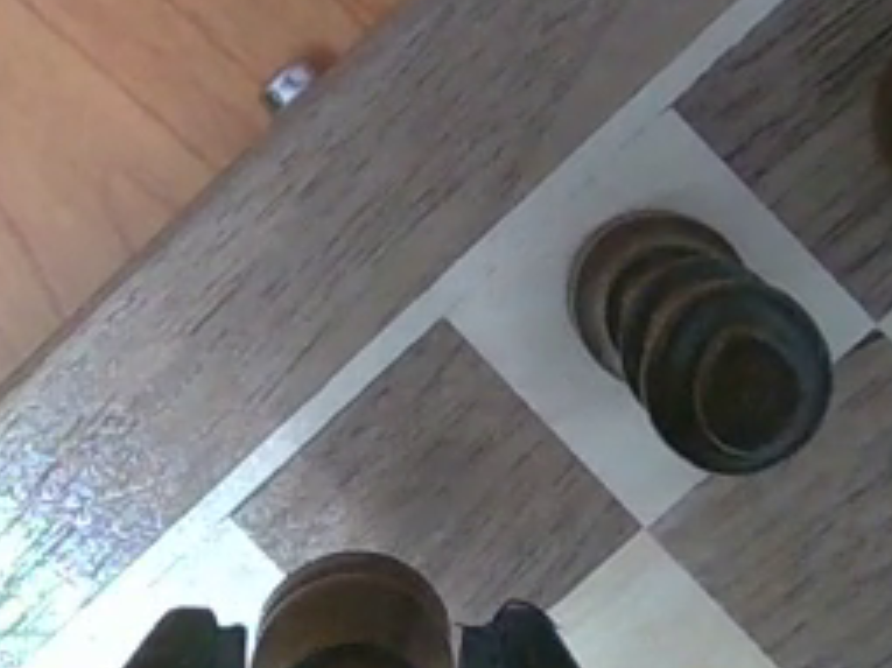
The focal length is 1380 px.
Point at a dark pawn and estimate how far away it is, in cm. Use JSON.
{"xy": [711, 344], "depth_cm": 9.1}
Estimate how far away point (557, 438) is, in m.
0.139
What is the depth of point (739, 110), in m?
0.134
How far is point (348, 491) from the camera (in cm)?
14.1
